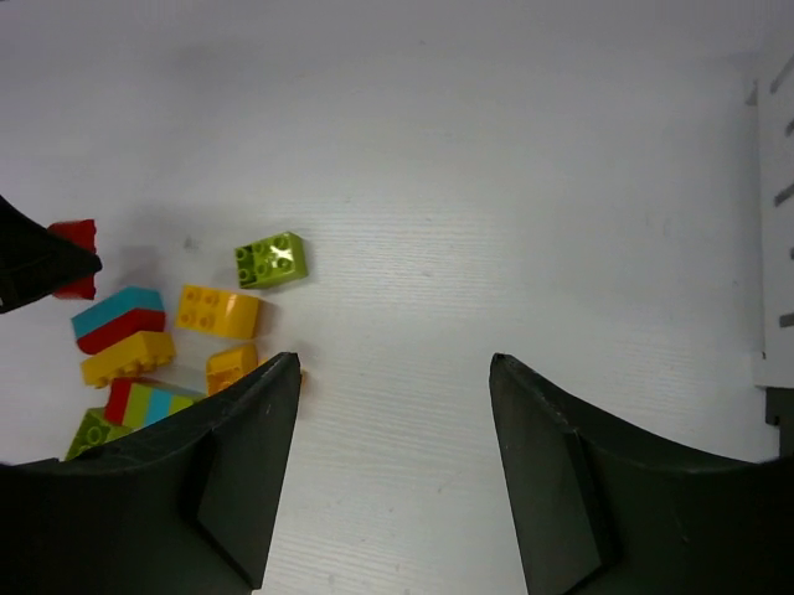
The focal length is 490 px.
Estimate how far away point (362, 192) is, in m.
0.358
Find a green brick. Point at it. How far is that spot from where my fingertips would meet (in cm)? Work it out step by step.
Where the fingertips would meet: at (392, 364), depth ≈ 14.9 cm
Green brick: at (271, 260), depth ≈ 35.2 cm
Forward = object depth − fingertip depth = 35.2 − 14.9 = 20.3 cm
Right of the fingertips ≈ -8.7 cm
Down from the fingertips ≈ -4.6 cm
Straight-line distance = √(forward² + right² + down²) = √(20.3² + (-8.7)² + (-4.6)²) = 22.6 cm
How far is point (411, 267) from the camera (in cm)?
33.9
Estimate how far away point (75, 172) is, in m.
0.452
